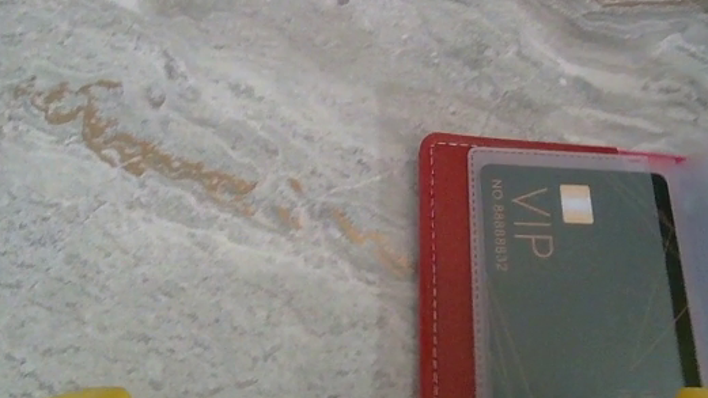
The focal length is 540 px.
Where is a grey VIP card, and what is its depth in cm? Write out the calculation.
Position in the image: (585, 353)
Endpoints: (477, 337), (689, 330)
Apparent span = √((689 − 477)² + (337 − 330)²) = 212 px
Real span ≈ 5.6 cm
Distance = focal length × real span ÷ apparent span = 540 × 5.6 ÷ 212 = 14.3 cm
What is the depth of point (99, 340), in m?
0.127
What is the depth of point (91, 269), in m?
0.132
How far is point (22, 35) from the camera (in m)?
0.150
